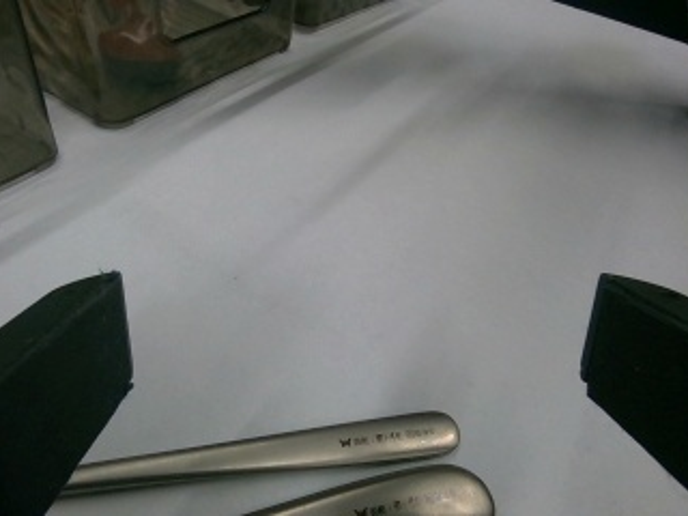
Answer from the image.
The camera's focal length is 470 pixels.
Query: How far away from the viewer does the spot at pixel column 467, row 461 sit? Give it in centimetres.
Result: 14.4cm
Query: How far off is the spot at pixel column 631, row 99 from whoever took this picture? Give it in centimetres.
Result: 36.2cm
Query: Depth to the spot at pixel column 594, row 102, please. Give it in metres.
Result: 0.347m
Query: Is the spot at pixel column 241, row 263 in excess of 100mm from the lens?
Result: yes
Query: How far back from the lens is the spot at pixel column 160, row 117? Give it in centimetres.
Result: 22.8cm
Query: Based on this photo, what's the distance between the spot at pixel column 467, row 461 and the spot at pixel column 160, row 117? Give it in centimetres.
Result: 20.3cm
